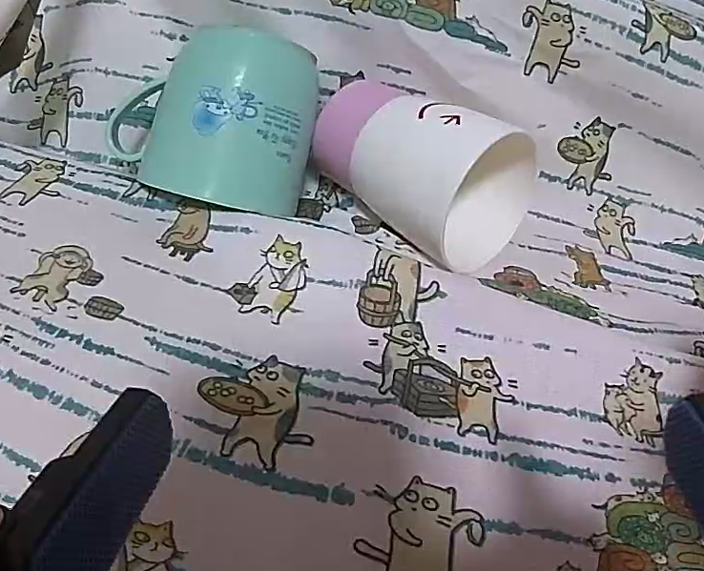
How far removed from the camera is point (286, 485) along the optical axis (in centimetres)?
18.1

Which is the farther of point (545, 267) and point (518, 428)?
point (545, 267)

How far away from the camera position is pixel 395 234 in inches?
11.74

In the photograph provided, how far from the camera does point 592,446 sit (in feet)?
0.698

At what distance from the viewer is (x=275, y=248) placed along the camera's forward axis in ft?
0.881

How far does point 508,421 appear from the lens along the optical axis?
0.716 feet

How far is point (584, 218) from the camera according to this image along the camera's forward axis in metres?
0.363

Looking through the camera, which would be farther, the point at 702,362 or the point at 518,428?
the point at 702,362

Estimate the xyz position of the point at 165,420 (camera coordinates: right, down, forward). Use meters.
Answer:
(-0.037, 0.027, 0.111)

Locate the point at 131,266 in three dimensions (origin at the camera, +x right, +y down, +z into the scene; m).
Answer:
(-0.101, -0.007, 0.254)

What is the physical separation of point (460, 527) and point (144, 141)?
0.843ft

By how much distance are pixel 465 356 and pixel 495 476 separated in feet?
0.194

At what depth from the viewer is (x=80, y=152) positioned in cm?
34.7

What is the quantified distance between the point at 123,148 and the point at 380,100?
0.149 metres

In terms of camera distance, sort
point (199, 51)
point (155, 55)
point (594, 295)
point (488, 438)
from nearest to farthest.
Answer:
point (488, 438) → point (199, 51) → point (594, 295) → point (155, 55)

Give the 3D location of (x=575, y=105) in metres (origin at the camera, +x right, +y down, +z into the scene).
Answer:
(0.138, -0.111, 0.332)

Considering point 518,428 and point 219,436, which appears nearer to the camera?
point 219,436

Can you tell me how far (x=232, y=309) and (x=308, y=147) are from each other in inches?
4.19

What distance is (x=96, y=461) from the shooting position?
8.6 centimetres

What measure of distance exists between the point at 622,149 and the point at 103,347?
1.060 feet

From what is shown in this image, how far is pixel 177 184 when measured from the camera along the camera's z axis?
0.897 feet

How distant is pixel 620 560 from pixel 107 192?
0.963 ft

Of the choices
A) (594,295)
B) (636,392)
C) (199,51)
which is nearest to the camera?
(636,392)
